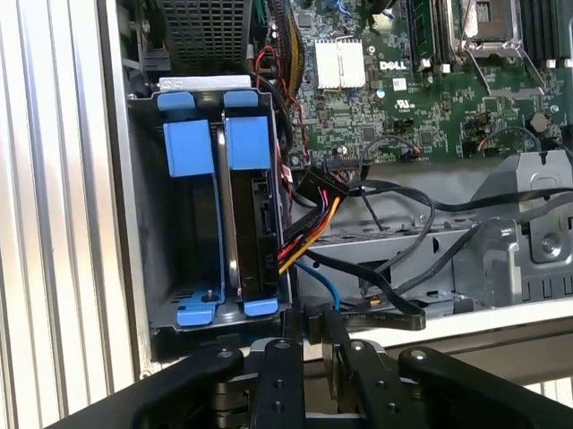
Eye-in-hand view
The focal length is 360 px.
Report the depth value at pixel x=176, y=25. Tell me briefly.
Approximately 8.4 in.
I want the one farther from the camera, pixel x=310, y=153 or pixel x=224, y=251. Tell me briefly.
pixel x=310, y=153
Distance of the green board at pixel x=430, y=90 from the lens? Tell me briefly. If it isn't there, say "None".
That's 13.3 in.
